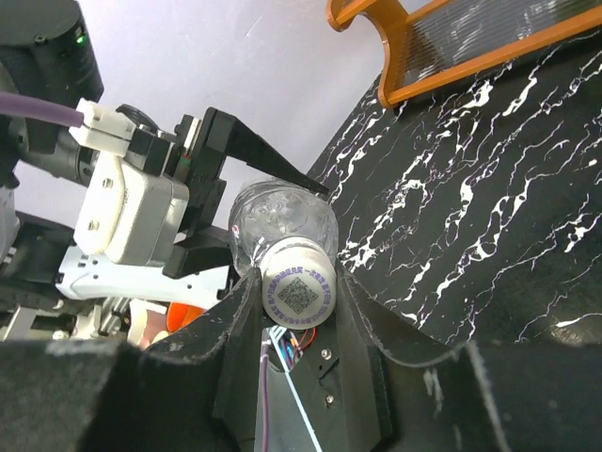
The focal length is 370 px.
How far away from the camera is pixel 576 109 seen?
0.377 metres

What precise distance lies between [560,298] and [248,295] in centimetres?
32.4

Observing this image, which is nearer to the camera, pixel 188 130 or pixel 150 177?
pixel 150 177

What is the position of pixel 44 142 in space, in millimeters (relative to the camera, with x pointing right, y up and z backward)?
(-157, 53, -221)

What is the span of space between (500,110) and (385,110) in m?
0.203

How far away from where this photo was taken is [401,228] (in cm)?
48.6

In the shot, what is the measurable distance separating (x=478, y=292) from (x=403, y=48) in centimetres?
43.3

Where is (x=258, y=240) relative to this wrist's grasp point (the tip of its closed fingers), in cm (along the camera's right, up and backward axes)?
(-2.1, 1.4, -3.3)

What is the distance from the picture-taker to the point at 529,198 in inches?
14.84

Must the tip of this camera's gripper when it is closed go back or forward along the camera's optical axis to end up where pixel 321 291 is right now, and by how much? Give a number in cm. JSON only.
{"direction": "back", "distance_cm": 1.9}

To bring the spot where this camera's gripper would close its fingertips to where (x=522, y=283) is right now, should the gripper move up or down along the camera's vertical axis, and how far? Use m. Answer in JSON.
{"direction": "down", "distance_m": 0.032}

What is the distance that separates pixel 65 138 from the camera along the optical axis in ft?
0.736

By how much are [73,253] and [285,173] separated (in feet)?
1.037

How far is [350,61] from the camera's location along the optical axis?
693 millimetres

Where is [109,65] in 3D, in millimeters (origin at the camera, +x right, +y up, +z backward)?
(-297, 250, -555)

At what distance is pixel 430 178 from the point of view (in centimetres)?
48.3

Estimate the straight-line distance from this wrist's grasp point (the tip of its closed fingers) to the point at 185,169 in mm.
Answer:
104

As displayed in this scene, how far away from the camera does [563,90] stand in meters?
0.394

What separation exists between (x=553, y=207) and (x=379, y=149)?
11.02 inches

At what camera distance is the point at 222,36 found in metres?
0.594

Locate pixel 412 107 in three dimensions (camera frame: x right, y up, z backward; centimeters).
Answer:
(16.5, 18.7, -56.3)

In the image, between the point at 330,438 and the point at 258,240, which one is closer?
the point at 330,438

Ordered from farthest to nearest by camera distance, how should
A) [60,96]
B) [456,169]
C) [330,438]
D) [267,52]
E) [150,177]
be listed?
[267,52], [456,169], [60,96], [150,177], [330,438]

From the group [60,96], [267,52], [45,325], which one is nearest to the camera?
[60,96]

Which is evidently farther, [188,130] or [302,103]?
[302,103]

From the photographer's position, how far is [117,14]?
0.530 metres

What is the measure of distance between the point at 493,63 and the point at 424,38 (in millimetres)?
187
